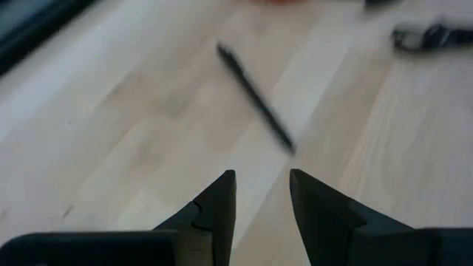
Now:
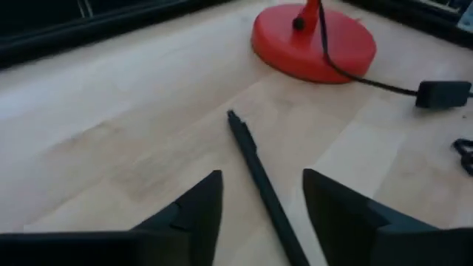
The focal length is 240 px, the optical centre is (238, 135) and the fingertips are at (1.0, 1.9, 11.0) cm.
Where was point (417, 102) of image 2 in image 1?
[364, 3]
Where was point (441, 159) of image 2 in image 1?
[380, 48]
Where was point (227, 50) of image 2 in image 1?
out of view
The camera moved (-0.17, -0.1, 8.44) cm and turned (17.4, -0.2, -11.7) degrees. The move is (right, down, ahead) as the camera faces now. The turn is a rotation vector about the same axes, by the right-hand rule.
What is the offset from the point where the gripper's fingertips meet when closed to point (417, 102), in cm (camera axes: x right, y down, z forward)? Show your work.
Match in image 1: (364, 3)
Lens distortion: small
Without the rotation = (364, 3) rotated by (-17.4, 0.2, 11.7) degrees = (368, 111)
Disparity in x = 368 - 417 = -49 px
Pixels from centre = 368 - 238 = 130 px
Depth = (focal length × move right - pixels from centre × move ahead) / disparity = (240 × (-0.17) - 130 × 8.44) / (-49) = (-40.8 - 1097.2) / (-49) = -1138 / (-49) = 23.2 cm
Right of the camera ≈ 17.6 cm
Down from the camera ≈ -3.3 cm
From the fingertips = (right, down, depth) - fingertips = (17.6, -3.3, 23.2) - (1.0, 1.9, 11.0) = (16.6, -5.2, 12.2) cm
Between the fingers? no
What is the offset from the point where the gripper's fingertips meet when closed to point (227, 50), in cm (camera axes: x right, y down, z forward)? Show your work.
Match in image 1: out of view, so can't triangulate
Depth by eye ≈ 28.2 cm
Right of the camera = (x - centre x) × depth / focal length = (227 - 238) × 28.2 / 240 = -1.3 cm
Down from the camera = (y - centre y) × depth / focal length = (50 - 135) × 28.2 / 240 = -10.0 cm
From the fingertips = (right, down, depth) - fingertips = (-1.3, -10.0, 28.2) - (1.0, 1.9, 11.0) = (-2.3, -11.9, 17.2) cm
Between the fingers? no
